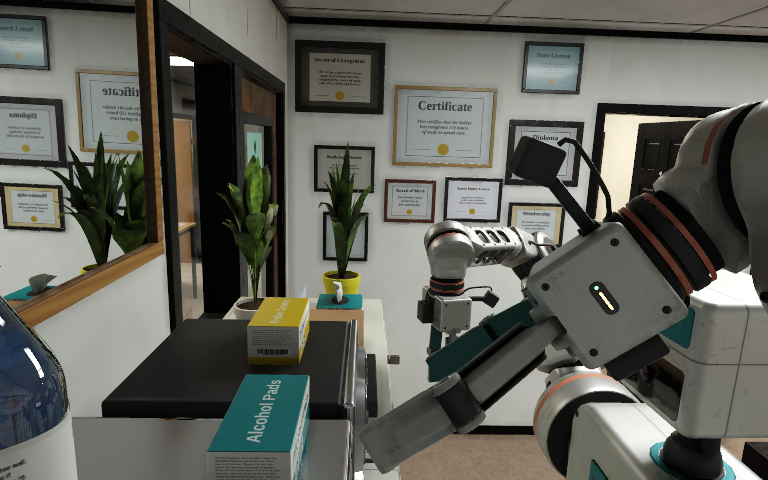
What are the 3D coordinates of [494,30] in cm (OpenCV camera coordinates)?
(59.4, -112.7, 268.4)

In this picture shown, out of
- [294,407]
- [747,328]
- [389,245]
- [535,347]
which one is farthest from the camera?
[389,245]

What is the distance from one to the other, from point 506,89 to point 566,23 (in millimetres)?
438

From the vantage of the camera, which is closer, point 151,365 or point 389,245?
point 151,365

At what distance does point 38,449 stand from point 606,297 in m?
0.275

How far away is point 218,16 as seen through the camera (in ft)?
4.743

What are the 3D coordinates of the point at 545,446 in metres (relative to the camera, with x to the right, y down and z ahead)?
(0.301, 0.385, 0.929)

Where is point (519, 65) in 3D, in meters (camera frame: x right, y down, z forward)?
(0.743, -0.957, 2.737)

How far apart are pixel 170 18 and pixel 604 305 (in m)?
1.104

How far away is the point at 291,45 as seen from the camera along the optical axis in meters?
2.676

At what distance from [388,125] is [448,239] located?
2.016 meters

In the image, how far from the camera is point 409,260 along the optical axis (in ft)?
9.619

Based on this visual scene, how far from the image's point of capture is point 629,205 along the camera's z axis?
0.293m

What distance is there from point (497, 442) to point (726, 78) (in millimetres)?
2492

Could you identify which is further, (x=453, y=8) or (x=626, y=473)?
(x=453, y=8)

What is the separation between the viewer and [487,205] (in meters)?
2.875

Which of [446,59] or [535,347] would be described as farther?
[446,59]

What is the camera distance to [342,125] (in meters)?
2.767

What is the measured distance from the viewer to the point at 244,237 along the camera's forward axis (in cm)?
117.3

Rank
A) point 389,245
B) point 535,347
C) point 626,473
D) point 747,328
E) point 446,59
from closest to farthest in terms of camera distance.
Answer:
point 535,347
point 747,328
point 626,473
point 446,59
point 389,245

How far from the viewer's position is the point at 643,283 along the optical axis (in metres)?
0.256

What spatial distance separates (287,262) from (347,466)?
2.579m

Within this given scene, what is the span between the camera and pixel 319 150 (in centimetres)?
278.1
